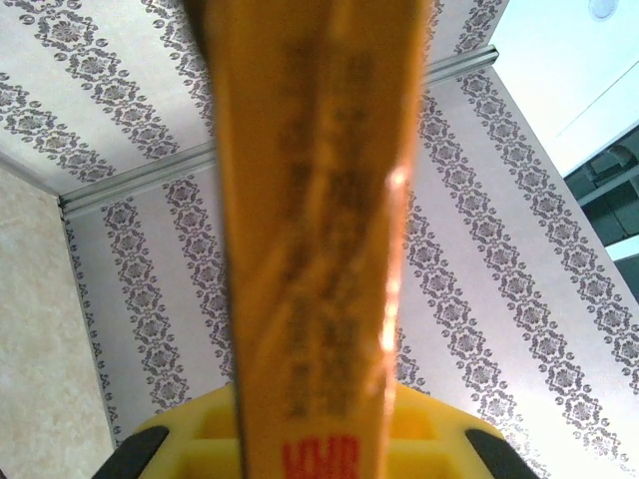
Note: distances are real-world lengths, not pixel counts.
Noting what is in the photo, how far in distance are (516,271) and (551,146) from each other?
184.7 cm

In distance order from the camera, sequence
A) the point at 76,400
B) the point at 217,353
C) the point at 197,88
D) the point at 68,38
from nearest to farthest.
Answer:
the point at 68,38 < the point at 76,400 < the point at 197,88 < the point at 217,353

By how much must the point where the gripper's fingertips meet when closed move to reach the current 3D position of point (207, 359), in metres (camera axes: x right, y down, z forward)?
(-0.195, 0.181, 0.626)

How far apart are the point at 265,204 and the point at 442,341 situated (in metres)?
0.733

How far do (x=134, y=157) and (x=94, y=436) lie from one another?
19.10 inches

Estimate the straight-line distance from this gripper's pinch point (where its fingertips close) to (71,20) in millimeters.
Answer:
561

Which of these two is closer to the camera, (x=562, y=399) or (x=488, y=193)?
(x=562, y=399)

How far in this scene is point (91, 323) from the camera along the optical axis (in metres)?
0.740

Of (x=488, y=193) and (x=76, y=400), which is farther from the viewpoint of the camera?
(x=488, y=193)

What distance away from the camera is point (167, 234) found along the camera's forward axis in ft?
2.565

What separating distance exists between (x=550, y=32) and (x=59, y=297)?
2.054m

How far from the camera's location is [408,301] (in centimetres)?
73.5

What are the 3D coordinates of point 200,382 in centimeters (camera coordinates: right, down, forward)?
(-20.4, 25.4, 71.0)

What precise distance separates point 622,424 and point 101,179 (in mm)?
1058

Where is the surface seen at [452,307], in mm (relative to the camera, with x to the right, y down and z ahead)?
(261, 121, 730)

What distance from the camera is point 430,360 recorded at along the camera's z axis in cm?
70.9

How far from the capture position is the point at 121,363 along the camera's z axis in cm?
72.1

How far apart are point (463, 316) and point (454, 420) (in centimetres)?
71.5

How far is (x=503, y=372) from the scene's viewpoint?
2.297ft

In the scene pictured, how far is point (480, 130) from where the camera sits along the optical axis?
81.7 centimetres

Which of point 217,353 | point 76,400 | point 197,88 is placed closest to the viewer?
point 76,400

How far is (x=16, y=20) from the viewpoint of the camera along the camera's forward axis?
0.444m

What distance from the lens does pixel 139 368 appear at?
2.356 feet

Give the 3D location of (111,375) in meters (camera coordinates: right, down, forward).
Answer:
(-0.370, 0.244, 0.716)

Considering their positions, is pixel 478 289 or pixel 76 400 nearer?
pixel 76 400

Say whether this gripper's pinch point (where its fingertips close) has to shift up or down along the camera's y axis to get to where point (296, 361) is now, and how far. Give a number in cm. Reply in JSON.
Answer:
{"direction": "up", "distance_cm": 1.8}

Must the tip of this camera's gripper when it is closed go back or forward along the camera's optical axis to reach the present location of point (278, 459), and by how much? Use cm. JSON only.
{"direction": "back", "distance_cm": 3.9}
